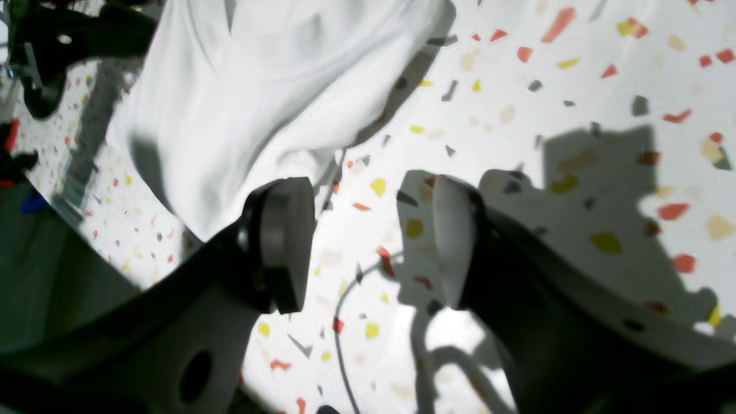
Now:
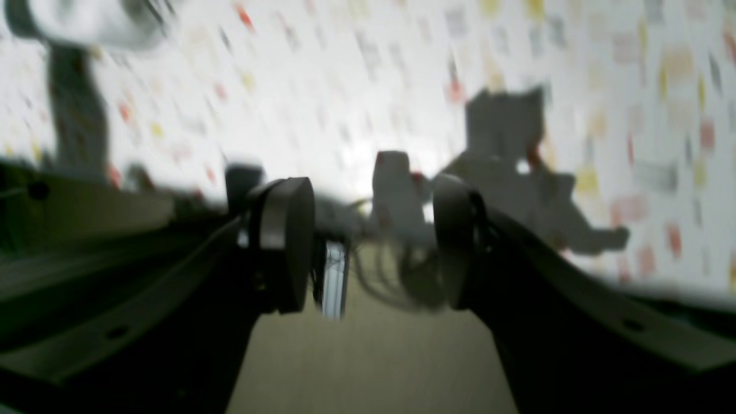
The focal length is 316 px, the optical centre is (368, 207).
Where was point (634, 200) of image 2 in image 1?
out of view
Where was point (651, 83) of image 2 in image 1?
out of view
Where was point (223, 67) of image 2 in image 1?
[347, 335]
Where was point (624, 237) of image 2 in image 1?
out of view
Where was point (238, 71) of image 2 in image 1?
[362, 348]
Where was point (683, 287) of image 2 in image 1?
out of view
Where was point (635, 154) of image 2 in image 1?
out of view
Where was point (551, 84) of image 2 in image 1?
out of view
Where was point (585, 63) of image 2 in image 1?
out of view
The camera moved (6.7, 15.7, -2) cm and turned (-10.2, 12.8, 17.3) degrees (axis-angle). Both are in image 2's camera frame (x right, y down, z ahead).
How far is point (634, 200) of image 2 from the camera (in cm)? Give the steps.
Match in image 1: out of view, so can't triangulate
Estimated depth ≈ 17.7 cm
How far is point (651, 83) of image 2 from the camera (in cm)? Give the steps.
Match in image 1: out of view, so can't triangulate
Estimated depth ≈ 16.9 cm
